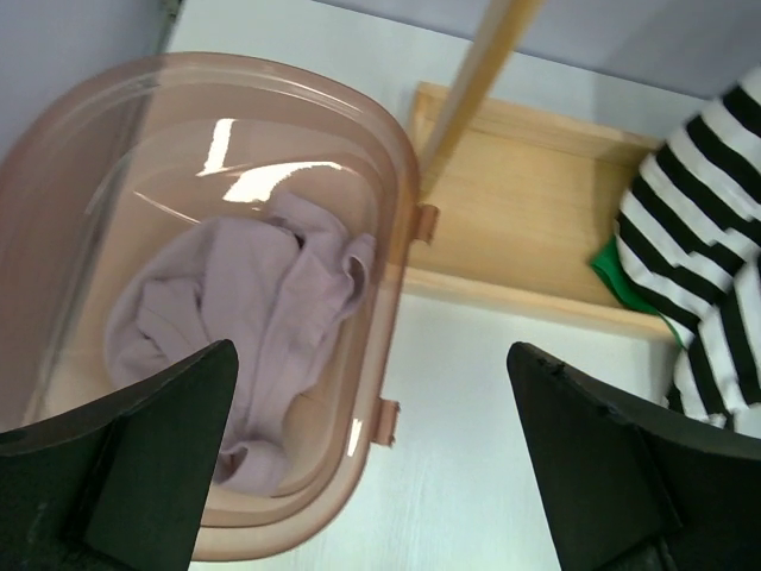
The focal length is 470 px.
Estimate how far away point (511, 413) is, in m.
0.507
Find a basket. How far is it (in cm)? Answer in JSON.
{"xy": [398, 213], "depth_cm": 43.7}
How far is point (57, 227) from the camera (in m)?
0.430
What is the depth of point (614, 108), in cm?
62.0
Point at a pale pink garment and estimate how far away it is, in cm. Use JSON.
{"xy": [262, 297], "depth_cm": 43.8}
